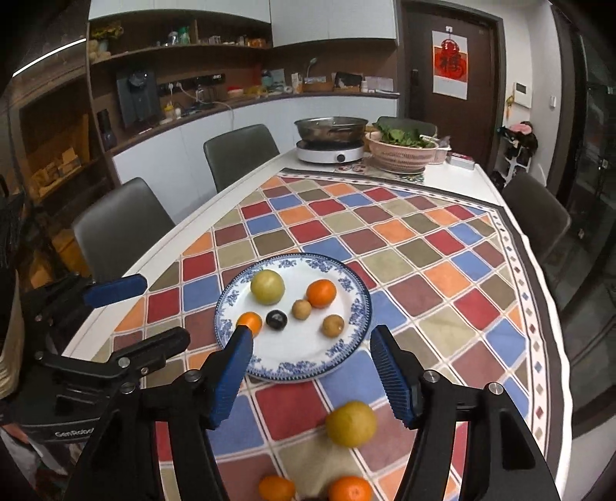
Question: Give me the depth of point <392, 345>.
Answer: 10.1 cm

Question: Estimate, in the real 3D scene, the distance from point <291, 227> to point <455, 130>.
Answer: 217.1 cm

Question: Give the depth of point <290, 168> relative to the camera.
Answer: 76.2 cm

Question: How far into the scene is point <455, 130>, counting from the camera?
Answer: 166.3 cm

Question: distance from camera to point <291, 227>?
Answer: 49.0 cm

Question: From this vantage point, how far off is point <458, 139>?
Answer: 169.9 cm

